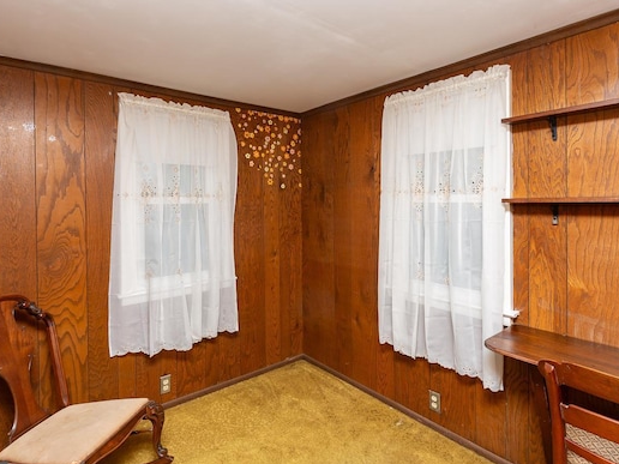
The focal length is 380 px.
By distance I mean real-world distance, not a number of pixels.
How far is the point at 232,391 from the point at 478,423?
71.6 inches

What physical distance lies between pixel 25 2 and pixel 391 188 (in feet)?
6.99

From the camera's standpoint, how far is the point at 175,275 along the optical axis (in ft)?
8.90

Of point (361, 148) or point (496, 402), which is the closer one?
point (496, 402)

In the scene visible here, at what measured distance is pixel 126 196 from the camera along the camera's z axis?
252 centimetres

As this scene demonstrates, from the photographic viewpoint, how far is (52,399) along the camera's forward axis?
2.31 m

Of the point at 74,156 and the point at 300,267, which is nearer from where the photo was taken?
the point at 74,156

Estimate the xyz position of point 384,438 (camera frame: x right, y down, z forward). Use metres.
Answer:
(0.48, 1.32, 2.40)

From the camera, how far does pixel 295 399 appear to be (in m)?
2.89

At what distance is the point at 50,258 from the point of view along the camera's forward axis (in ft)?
7.58

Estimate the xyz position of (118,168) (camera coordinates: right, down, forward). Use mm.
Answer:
(-1266, -420, 2500)

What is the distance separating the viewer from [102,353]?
98.8 inches

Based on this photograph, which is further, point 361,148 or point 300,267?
point 300,267

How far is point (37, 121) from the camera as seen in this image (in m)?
2.25

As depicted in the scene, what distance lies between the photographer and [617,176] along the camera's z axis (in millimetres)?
1716

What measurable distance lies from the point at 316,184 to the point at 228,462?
7.21ft

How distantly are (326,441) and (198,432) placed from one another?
85 cm

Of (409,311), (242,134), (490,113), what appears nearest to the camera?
(490,113)

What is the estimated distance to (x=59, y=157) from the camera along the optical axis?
2324mm

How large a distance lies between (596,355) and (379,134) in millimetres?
1842

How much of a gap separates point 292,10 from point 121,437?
2.19 metres

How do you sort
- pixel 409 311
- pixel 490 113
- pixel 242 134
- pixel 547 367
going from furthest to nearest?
pixel 242 134 → pixel 409 311 → pixel 490 113 → pixel 547 367

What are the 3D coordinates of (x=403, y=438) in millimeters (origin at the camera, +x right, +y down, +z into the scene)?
(600, 1316, 2395)
